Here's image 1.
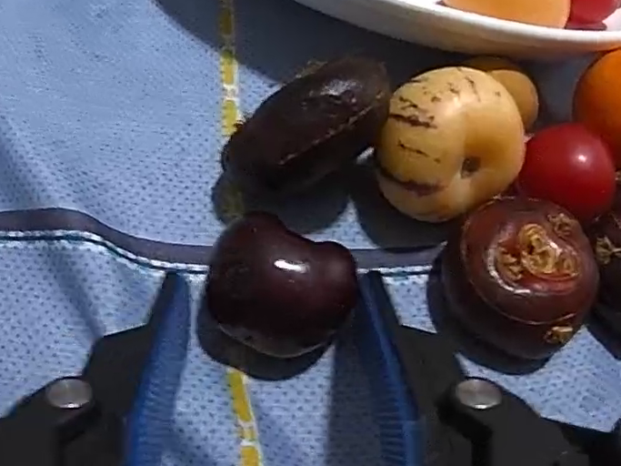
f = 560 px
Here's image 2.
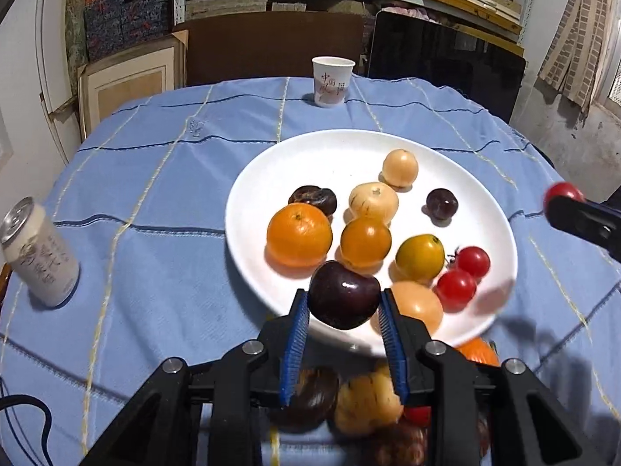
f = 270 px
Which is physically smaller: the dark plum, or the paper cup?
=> the dark plum
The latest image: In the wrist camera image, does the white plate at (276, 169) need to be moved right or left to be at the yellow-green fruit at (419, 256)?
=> right
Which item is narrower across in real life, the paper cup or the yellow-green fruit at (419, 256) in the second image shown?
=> the yellow-green fruit
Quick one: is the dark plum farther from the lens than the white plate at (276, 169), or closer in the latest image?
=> closer
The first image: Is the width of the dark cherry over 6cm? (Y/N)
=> N
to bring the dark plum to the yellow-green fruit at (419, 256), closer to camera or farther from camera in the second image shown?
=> farther
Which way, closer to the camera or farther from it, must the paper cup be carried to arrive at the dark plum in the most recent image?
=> closer
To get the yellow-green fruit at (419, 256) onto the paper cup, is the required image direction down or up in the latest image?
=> up
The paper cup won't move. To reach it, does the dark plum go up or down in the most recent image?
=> up
